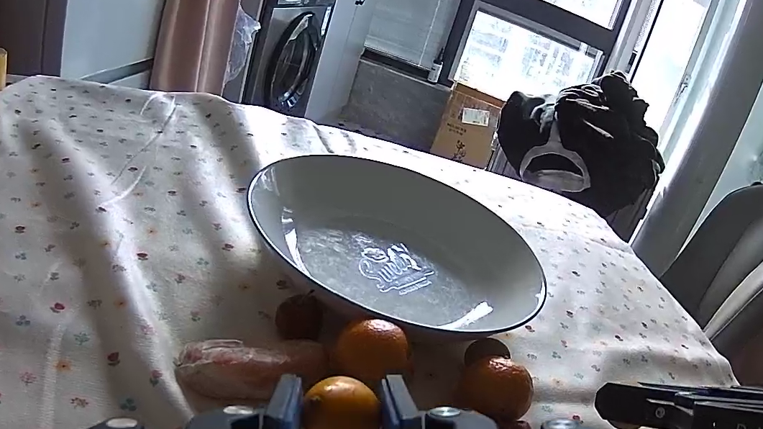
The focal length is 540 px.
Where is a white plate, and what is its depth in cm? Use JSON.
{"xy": [383, 240], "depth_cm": 39.0}
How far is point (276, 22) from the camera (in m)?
1.628
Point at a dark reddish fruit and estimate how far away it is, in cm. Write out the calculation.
Location: (299, 314)
Edges: (275, 316), (322, 316)
Apparent span = 322 - 275 = 47 px
Physical span ≈ 2.5 cm
Depth = focal length · physical span / apparent span = 540 · 2.5 / 47 = 28.7 cm
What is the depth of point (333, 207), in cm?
39.5
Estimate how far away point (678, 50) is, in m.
1.627
